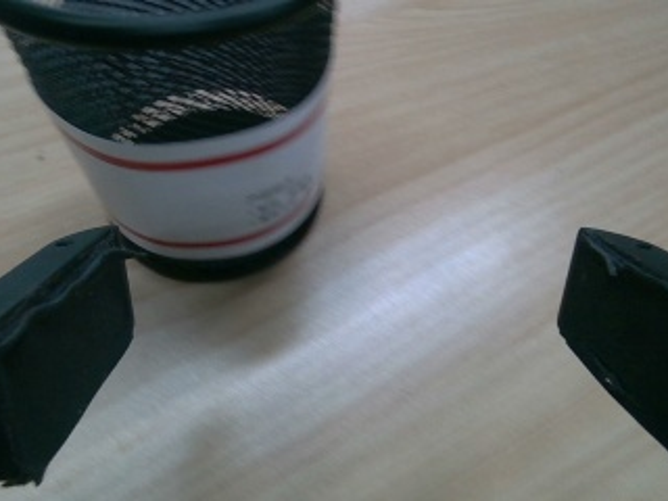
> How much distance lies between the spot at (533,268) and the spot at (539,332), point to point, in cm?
2.6 centimeters.
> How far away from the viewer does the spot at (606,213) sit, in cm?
19.3 centimeters.
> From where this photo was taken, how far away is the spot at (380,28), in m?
0.246 meters.
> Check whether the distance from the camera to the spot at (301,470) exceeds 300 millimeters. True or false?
False.
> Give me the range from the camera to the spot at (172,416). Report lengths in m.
0.138 meters.
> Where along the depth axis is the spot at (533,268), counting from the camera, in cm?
17.6 centimeters.
